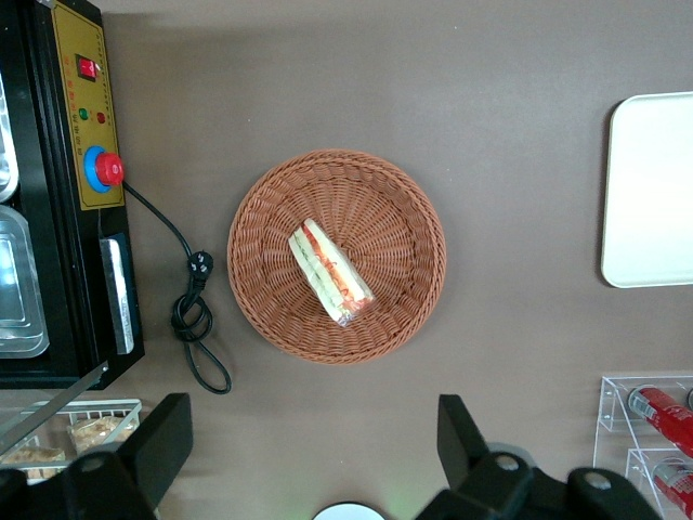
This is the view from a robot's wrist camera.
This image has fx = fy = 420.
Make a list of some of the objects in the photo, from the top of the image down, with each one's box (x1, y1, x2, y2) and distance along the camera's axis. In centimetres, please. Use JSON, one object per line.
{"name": "black oven", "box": [0, 0, 144, 388], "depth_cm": 49.0}
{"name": "white tray", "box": [602, 92, 693, 288], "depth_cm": 59.6}
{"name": "brown wicker basket", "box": [227, 150, 446, 364], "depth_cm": 58.8}
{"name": "wrapped sandwich", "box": [289, 219, 374, 326], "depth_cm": 51.4}
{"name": "clear acrylic rack", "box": [592, 375, 693, 520], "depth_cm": 67.2}
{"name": "red soda can", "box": [628, 386, 693, 458], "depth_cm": 58.5}
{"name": "white wire basket", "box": [0, 399, 142, 484], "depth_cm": 68.4}
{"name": "packaged bread", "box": [68, 416, 135, 454], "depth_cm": 65.3}
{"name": "packaged bread", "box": [0, 446, 66, 480], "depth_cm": 64.4}

